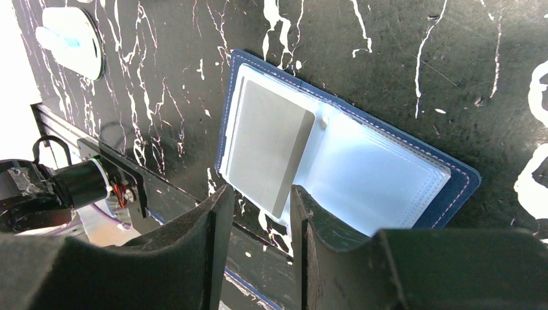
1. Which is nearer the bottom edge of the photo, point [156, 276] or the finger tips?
Point [156, 276] is closer to the bottom edge than the finger tips.
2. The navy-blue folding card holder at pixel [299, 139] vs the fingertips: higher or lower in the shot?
The navy-blue folding card holder at pixel [299, 139] is higher in the shot.
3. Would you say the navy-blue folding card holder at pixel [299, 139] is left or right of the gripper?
From what I can see, right.
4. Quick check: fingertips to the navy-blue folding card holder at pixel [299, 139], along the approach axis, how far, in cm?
3.4cm or so.
